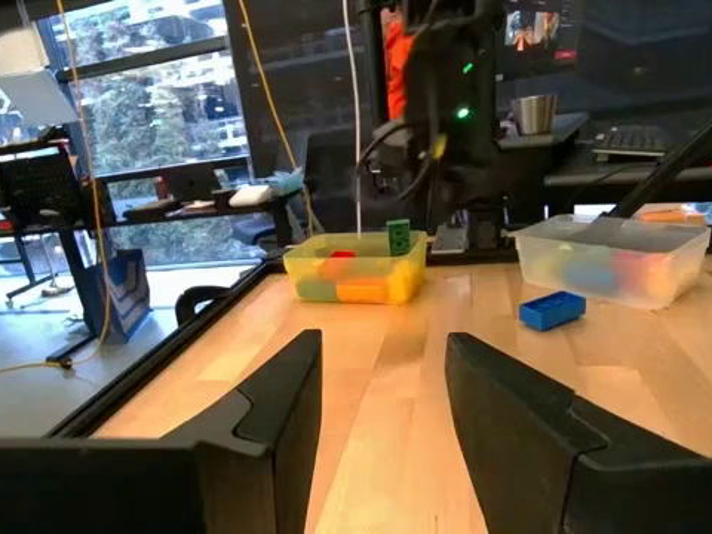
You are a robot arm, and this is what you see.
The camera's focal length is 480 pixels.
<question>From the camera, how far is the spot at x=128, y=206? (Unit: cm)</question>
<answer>237.6 centimeters</answer>
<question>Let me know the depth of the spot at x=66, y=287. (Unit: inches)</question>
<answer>145.3 inches</answer>
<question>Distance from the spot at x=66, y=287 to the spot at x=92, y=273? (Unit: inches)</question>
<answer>45.7 inches</answer>
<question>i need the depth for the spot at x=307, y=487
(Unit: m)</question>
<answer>0.087 meters</answer>
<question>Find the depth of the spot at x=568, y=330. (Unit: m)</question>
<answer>0.513 meters</answer>
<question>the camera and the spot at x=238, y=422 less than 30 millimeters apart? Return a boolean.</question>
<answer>false</answer>
